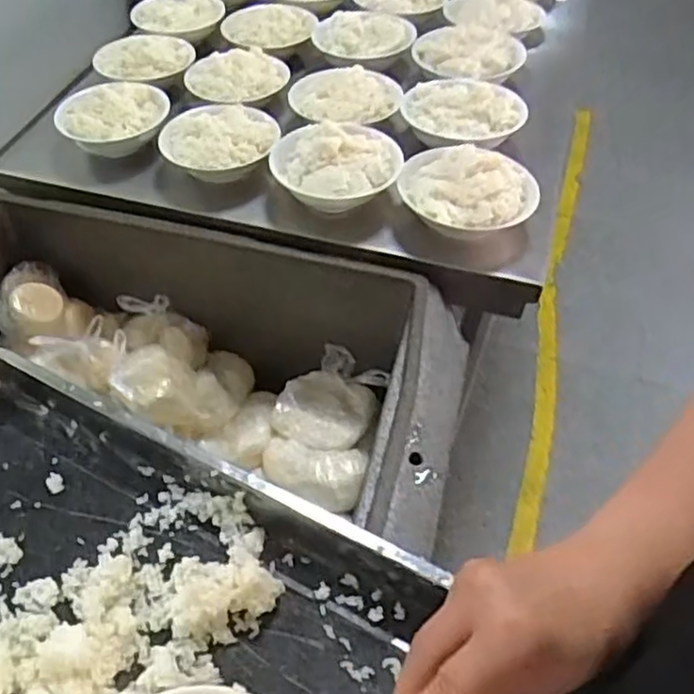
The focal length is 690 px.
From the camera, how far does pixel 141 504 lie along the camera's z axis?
63.1cm

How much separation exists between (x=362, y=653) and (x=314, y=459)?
38.5cm

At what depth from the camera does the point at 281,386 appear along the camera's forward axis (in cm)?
109.6

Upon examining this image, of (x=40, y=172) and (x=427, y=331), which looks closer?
(x=427, y=331)

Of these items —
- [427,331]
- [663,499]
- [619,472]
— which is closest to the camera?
[663,499]

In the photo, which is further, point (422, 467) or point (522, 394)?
point (522, 394)

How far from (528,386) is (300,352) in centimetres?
99.2

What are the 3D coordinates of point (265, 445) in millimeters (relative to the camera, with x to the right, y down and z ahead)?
(-120, 138, 964)

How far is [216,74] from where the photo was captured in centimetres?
107.4

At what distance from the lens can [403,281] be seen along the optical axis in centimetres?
88.1

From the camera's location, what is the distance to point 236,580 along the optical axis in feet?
1.87

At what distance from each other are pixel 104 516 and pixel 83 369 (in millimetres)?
369

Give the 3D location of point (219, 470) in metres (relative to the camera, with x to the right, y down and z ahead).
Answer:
(-0.116, 0.110, 0.607)

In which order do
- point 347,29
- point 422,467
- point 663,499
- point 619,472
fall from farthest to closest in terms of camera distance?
point 619,472 → point 347,29 → point 422,467 → point 663,499

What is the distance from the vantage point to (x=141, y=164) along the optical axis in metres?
1.03

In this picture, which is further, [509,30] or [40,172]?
[509,30]

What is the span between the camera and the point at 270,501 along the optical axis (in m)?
0.60

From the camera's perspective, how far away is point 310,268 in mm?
888

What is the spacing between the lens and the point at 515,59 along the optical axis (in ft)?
3.84

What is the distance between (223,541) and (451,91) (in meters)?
0.76

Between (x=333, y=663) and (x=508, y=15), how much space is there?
113.3 cm

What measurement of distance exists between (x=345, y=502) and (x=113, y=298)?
485mm

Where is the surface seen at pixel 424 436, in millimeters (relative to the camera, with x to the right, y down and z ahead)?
(74, 92, 747)
